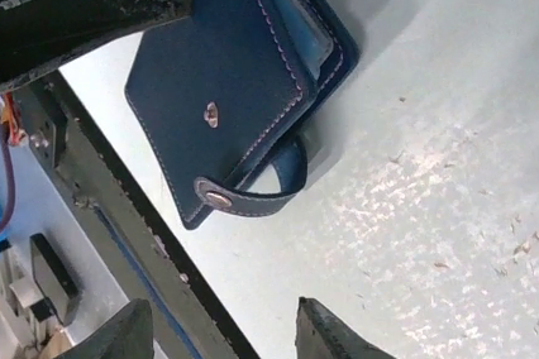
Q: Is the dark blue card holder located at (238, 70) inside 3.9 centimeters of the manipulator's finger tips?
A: no
